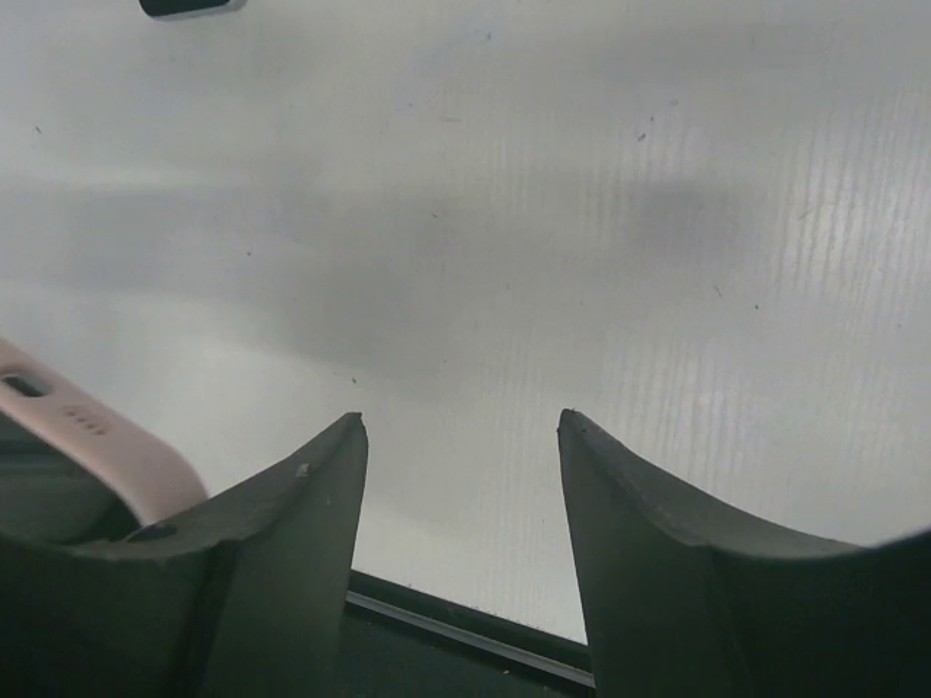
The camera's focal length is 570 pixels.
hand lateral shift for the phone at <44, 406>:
left: 0.067 m
